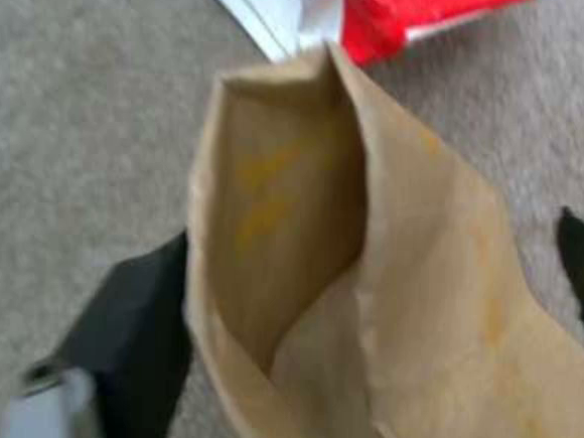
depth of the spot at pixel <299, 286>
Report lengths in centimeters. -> 15.1 cm
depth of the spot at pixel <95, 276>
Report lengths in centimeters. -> 17.2 cm
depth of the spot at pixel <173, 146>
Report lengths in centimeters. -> 18.6 cm
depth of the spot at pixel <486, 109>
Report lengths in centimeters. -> 18.7 cm
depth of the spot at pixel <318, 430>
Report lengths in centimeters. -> 15.1 cm
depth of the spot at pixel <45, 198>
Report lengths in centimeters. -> 18.2 cm
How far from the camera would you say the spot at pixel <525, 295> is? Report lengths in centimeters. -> 16.2 cm
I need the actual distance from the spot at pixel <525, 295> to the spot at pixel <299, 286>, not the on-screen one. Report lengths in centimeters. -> 7.9 cm
